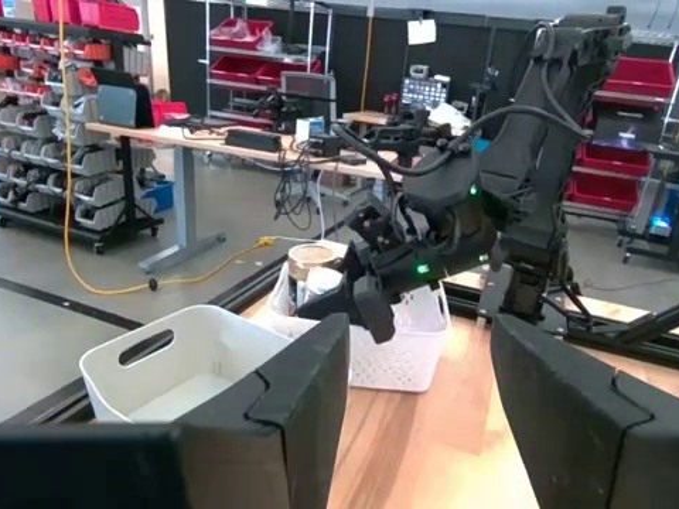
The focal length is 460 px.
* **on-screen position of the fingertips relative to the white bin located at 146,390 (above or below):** above
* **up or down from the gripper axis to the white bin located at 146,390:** down
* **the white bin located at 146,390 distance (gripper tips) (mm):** 408
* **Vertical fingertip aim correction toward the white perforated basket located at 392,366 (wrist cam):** down
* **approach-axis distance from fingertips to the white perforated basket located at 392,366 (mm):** 323
